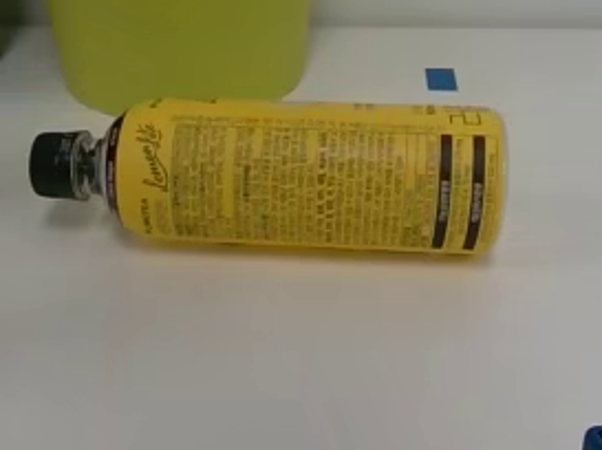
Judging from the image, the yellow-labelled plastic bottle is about 0.21 metres long.
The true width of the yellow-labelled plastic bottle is 0.06 metres.
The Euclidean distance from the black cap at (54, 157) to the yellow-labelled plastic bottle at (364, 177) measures 0.14 metres.
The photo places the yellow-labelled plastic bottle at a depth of 0.35 metres.
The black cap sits 0.39 metres from the camera.
